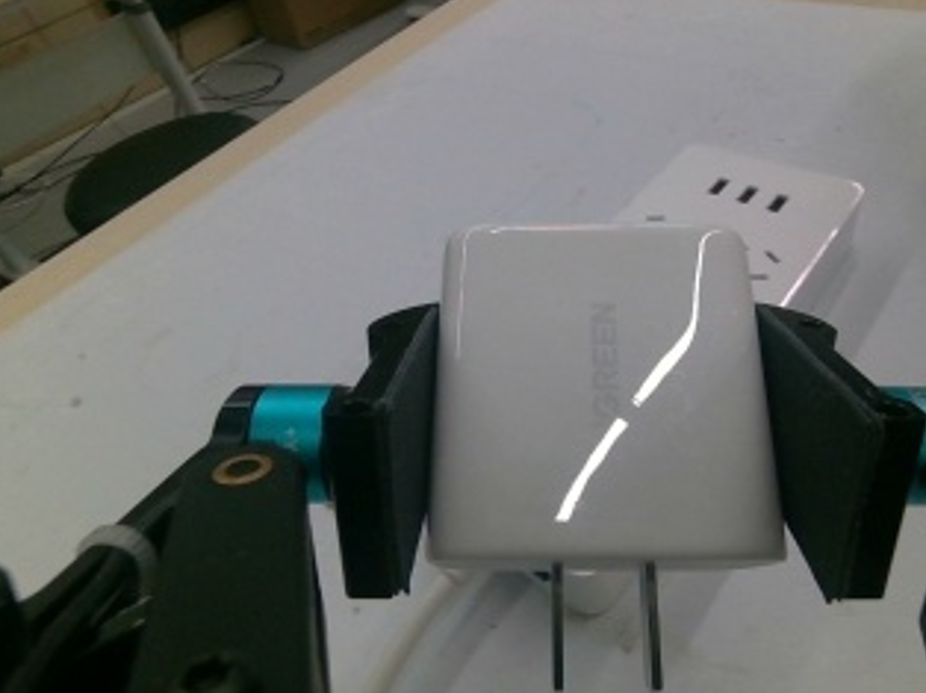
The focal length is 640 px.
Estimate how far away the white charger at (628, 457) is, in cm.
8.9
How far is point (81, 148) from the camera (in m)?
2.13
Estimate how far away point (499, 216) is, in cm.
35.5
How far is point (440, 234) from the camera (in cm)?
35.0
